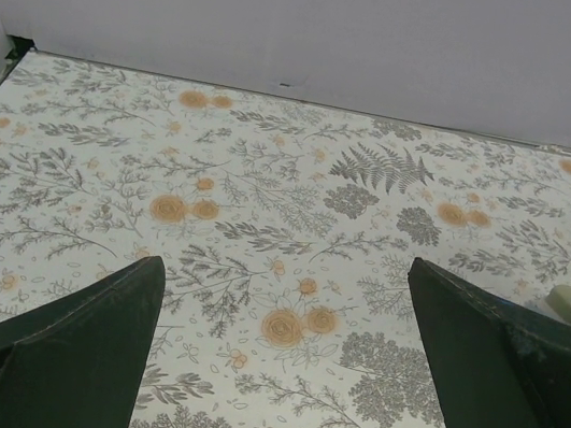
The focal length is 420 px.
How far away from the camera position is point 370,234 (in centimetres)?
50.0

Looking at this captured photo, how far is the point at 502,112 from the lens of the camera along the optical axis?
682 millimetres

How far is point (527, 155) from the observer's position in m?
0.678

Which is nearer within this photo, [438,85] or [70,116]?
[70,116]

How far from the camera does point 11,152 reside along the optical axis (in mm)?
475

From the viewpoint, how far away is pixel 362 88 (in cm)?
65.8

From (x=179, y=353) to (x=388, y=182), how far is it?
13.64 inches

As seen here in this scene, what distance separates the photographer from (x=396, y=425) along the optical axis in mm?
365

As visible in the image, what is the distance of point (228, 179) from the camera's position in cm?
51.3

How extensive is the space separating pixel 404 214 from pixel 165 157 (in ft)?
1.005

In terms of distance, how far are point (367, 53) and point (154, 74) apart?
0.320 metres

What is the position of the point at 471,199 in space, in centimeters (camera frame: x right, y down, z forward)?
(25.8, -2.0, 57.9)

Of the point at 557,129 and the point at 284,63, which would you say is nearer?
the point at 284,63

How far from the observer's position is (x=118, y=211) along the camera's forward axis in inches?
17.80

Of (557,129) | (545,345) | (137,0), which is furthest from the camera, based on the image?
(557,129)

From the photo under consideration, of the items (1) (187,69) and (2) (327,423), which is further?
(1) (187,69)

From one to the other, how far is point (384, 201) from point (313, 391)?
0.264 metres

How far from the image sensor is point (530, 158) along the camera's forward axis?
0.673 m

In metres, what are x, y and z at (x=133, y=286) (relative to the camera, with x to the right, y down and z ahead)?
(-0.044, 0.021, 0.122)

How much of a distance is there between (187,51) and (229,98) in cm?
9.4

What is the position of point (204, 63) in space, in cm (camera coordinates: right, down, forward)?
(-12.1, -22.4, 63.3)

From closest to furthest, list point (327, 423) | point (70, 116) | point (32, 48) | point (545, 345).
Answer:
point (545, 345), point (327, 423), point (70, 116), point (32, 48)

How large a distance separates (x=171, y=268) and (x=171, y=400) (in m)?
0.127
